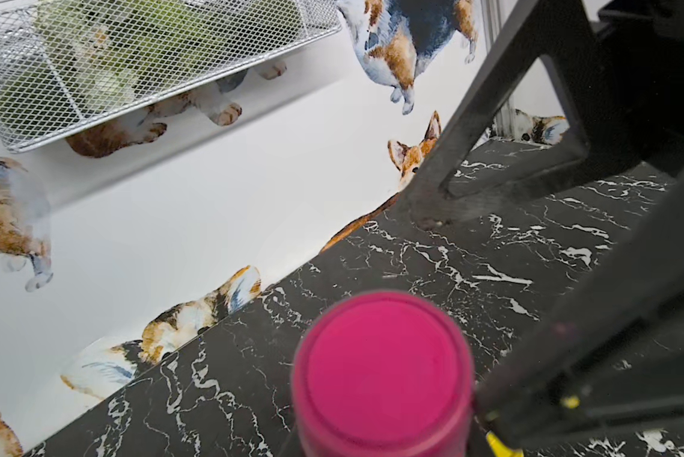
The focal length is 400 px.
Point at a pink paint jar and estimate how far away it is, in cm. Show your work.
Pixel: (383, 367)
Opposite edges: (296, 421), (467, 433)
Span in the image = √((467 - 296)² + (433 - 421)²) = 171 px
Actual span ≈ 2.7 cm
Depth = focal length × actual span / span in the image = 400 × 2.7 / 171 = 6.3 cm
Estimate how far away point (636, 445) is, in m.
0.344
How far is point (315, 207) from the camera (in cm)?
72.9
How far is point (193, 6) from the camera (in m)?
0.438
